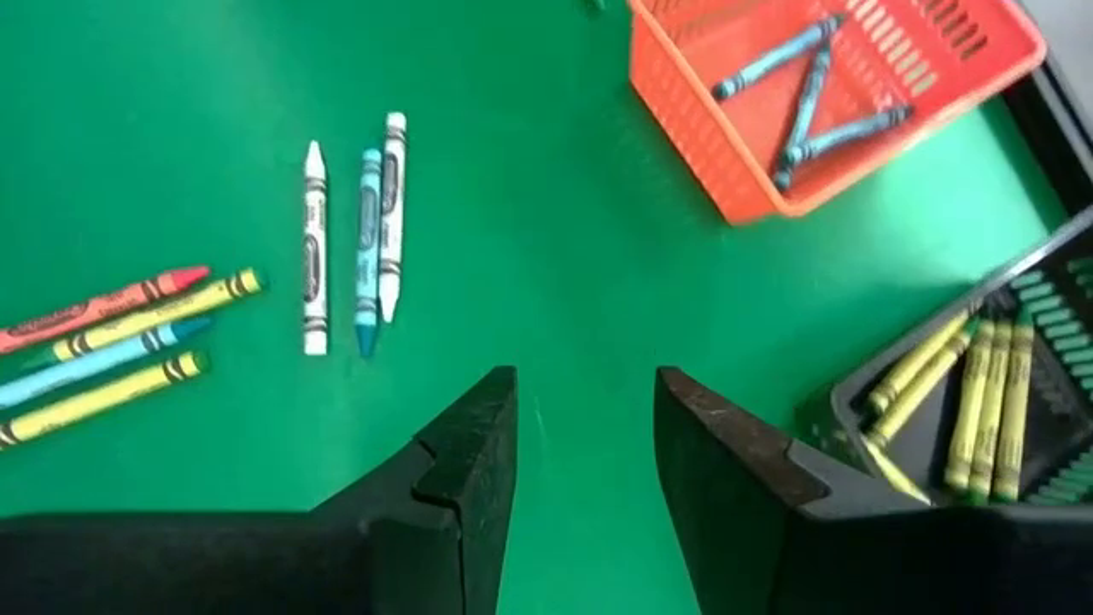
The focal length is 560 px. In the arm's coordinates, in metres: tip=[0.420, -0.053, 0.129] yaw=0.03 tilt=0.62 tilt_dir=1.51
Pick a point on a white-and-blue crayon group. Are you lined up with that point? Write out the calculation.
White-and-blue crayon group: pixel (368, 243)
Spot straight below the gripper: (551, 425)
Offset right in the image ~ -0.078 m
Offset up in the image ~ 0.072 m
Image right, in the arm's axes = (cos(yaw), sin(yaw)) = (cos(0.03), sin(0.03)) = (1.000, 0.030)
Image up, in the arm's axes = (-sin(yaw), cos(yaw)) = (-0.030, 1.000)
Move = offset right * image right + offset up * image up = -0.078 * (1.000, 0.030) + 0.072 * (-0.030, 1.000) = (-0.080, 0.070) m
New position = tip + move = (0.420, -0.053) + (-0.080, 0.070) = (0.340, 0.017) m
Distance to move = sqrt((-0.080)**2 + 0.070**2) = 0.106 m
Lined up (within 0.02 m)? 0.106 >= 0.02, so no
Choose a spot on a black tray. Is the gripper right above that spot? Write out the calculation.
Black tray: pixel (928, 434)
Spot straight below the gripper: (551, 425)
Offset right in the image ~ 0.171 m
Offset up in the image ~ -0.003 m
Image right, in the arm's axes = (cos(yaw), sin(yaw)) = (cos(0.03), sin(0.03)) = (1.000, 0.030)
Image up, in the arm's axes = (-sin(yaw), cos(yaw)) = (-0.030, 1.000)
Move = offset right * image right + offset up * image up = 0.171 * (1.000, 0.030) + (-0.003) * (-0.030, 1.000) = (0.171, 0.002) m
New position = tip + move = (0.420, -0.053) + (0.171, 0.002) = (0.591, -0.051) m
Distance to move = sqrt(0.171**2 + 0.002**2) = 0.171 m
Lined up (within 0.02 m)? 0.171 >= 0.02, so no
